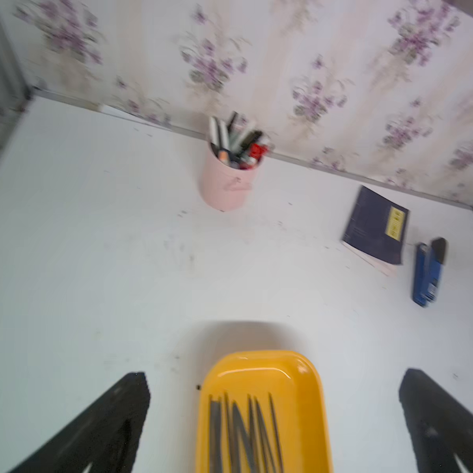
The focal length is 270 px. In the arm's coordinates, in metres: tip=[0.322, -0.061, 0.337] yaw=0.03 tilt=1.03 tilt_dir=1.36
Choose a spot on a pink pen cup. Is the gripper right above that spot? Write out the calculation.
Pink pen cup: at (226, 183)
Spot straight below the gripper: (189, 392)
Offset right in the image ≈ 0.011 m
Offset up in the image ≈ 0.288 m
Image right, in the arm's axes = (cos(yaw), sin(yaw)) = (cos(0.03), sin(0.03)) = (1.000, 0.030)
Image up, in the arm's axes = (-sin(yaw), cos(yaw)) = (-0.030, 1.000)
Move = offset right × image right + offset up × image up = 0.011 × (1.000, 0.030) + 0.288 × (-0.030, 1.000) = (0.002, 0.288) m
New position = tip + move = (0.322, -0.061) + (0.002, 0.288) = (0.324, 0.227) m
Length of the move = √(0.002² + 0.288²) = 0.288 m
Lined up (within 0.02 m)? 0.288 ≥ 0.02, so no
